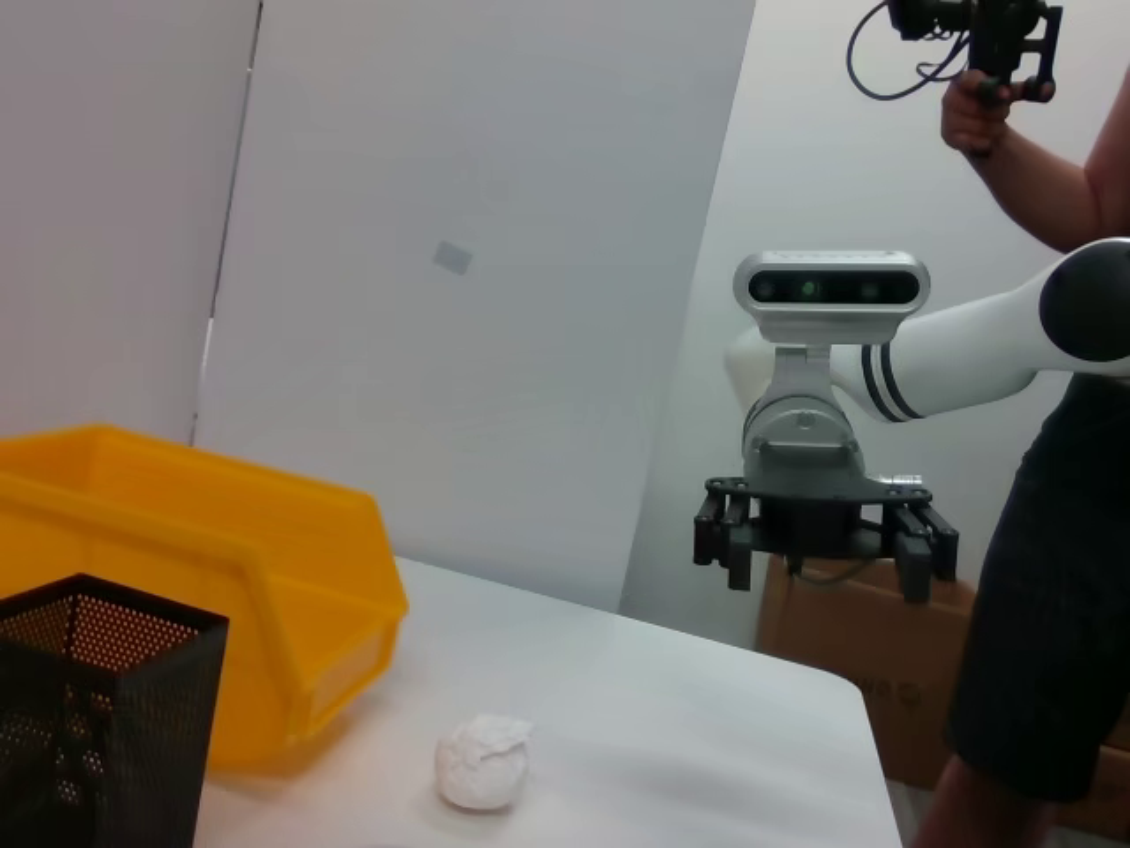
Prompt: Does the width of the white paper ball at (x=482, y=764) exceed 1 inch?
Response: Yes

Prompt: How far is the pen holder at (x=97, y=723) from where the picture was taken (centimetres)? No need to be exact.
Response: Somewhere near 36 centimetres.

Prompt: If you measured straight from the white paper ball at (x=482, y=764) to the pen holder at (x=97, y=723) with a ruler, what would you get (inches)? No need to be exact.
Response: That's roughly 8 inches.

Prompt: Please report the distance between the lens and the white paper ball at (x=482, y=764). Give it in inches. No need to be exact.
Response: 21 inches from the camera.

